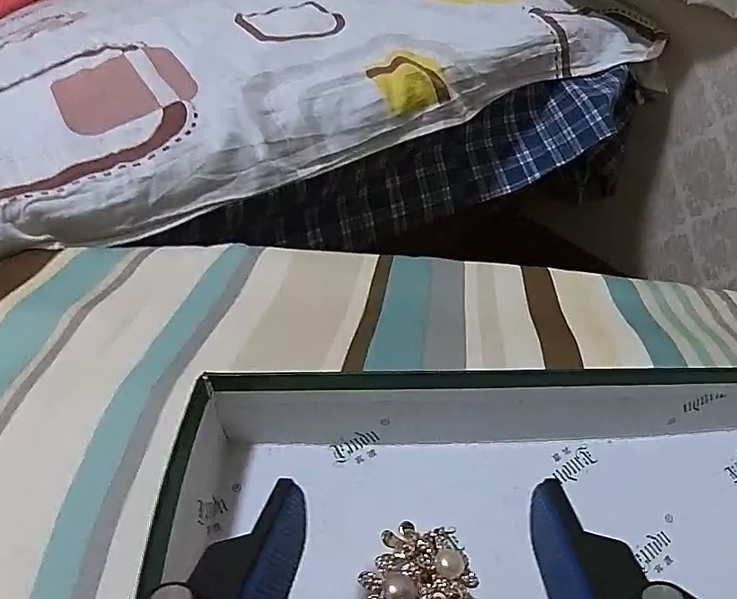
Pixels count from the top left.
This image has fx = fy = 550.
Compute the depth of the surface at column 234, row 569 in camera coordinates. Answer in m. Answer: about 0.078 m
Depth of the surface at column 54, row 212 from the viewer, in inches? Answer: about 13.6 in
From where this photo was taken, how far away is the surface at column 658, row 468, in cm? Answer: about 17.0 cm
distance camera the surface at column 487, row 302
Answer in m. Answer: about 0.272 m
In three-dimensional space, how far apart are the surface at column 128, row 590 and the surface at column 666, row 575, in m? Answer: about 0.172 m
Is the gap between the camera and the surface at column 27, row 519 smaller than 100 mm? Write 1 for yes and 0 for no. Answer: 0
